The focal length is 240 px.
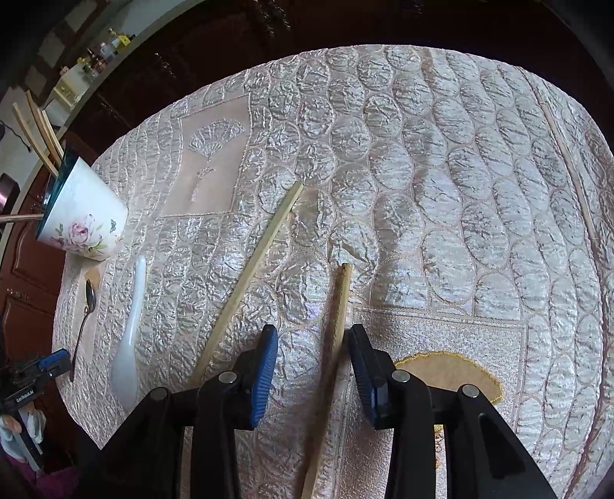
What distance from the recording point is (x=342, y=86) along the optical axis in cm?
15.4

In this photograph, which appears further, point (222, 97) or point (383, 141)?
point (222, 97)

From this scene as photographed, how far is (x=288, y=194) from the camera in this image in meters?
0.164

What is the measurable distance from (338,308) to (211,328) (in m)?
0.084

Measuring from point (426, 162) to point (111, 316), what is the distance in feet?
1.053

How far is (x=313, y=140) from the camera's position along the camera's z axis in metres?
0.169

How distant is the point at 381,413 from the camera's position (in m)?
0.065

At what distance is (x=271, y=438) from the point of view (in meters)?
0.108

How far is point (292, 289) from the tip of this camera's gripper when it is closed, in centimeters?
3.0

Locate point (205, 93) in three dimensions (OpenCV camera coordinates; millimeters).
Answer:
(-120, -206, 195)

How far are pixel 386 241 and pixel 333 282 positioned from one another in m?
0.039

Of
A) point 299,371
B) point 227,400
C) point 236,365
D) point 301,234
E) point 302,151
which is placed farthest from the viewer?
point 302,151

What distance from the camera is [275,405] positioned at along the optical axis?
115mm

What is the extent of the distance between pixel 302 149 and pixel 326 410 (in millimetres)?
181

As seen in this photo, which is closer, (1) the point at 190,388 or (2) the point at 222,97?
(1) the point at 190,388

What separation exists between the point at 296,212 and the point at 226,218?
58 mm

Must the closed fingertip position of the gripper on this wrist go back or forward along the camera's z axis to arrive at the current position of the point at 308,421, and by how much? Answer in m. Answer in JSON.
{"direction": "back", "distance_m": 0.021}

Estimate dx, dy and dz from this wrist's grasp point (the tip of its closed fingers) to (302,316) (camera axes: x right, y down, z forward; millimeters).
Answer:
(-4, -13, 1)

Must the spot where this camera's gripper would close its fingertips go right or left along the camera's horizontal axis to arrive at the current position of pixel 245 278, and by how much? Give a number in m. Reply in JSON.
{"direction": "left", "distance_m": 0.042}

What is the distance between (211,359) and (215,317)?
2.8 cm

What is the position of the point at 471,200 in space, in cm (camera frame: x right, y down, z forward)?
(10.6, -4.7, 12.2)

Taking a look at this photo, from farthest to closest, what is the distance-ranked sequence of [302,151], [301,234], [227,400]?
1. [302,151]
2. [301,234]
3. [227,400]

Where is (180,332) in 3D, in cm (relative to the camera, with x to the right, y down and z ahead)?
(-9.4, 4.3, 15.1)

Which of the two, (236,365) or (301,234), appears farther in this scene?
(301,234)

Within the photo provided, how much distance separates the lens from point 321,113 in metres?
0.166

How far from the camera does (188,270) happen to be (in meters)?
0.168

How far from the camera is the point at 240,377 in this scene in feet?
0.257
